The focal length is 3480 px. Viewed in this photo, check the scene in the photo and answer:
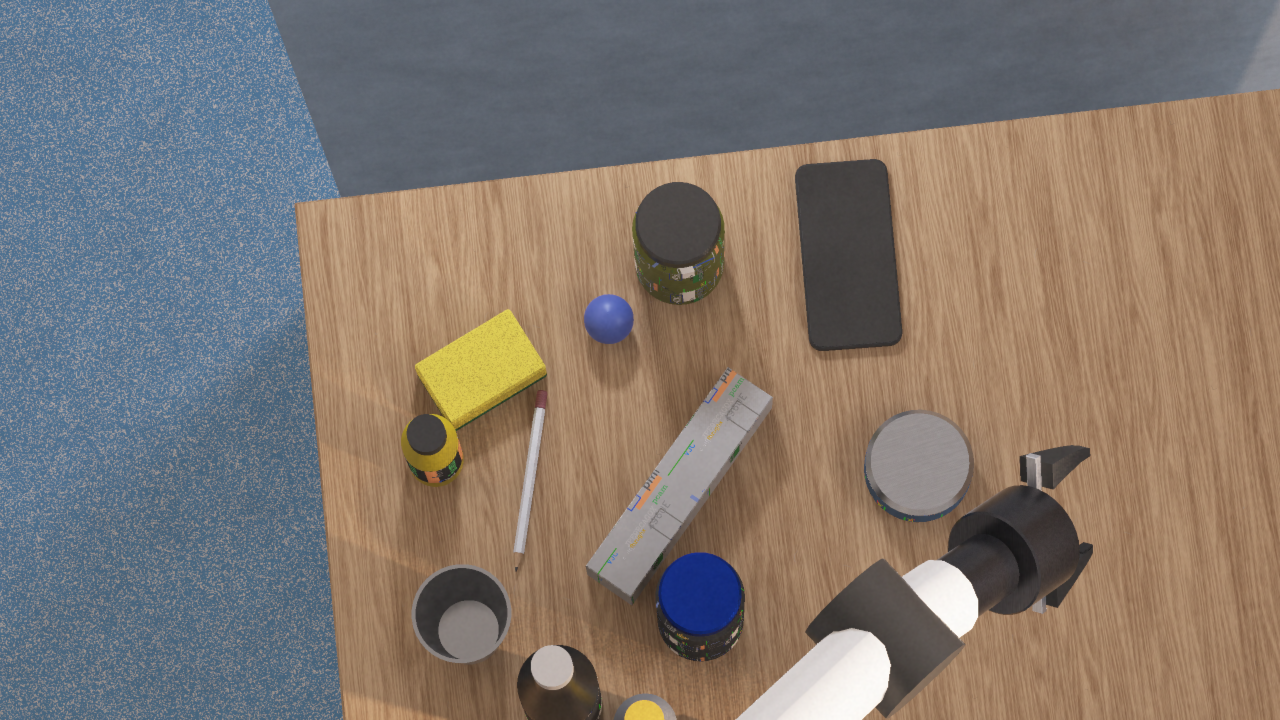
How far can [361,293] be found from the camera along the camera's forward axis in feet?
9.17

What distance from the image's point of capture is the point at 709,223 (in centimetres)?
267.7

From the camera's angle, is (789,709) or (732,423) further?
(732,423)

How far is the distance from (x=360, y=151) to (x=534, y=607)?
74.2 centimetres

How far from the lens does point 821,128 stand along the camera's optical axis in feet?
11.25

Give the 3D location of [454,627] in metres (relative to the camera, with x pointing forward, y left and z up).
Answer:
(2.724, 0.145, -0.210)

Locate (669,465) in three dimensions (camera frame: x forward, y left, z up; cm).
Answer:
(271.5, -2.3, -8.2)

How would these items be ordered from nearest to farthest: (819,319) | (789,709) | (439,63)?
(789,709)
(819,319)
(439,63)

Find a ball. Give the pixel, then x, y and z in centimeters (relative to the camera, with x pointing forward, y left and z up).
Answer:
(608, 319), at (274.4, 2.5, 3.2)

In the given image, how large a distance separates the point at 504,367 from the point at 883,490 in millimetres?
314

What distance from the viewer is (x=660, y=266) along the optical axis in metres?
2.69

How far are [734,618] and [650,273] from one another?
0.29m

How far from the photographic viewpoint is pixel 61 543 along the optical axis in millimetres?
3672

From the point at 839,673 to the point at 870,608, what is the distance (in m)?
0.06

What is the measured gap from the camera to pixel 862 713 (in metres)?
2.31

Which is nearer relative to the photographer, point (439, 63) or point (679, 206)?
point (679, 206)

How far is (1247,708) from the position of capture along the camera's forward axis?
270.0cm

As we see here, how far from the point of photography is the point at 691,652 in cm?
267.3
